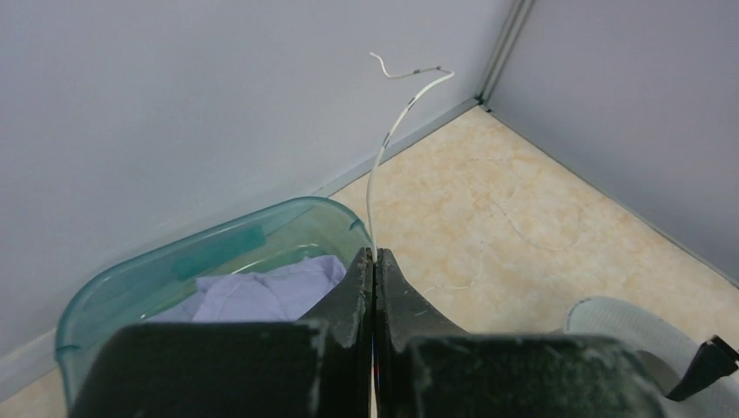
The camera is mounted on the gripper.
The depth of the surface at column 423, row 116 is 792 mm.
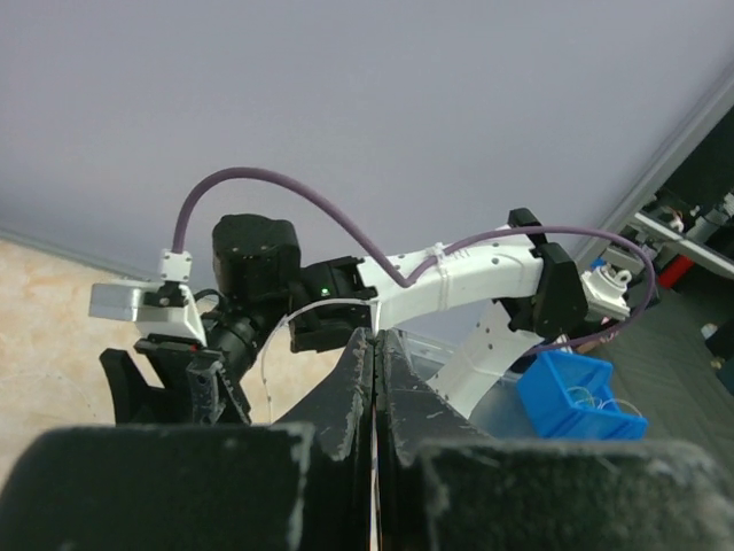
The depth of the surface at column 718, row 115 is 757 mm.
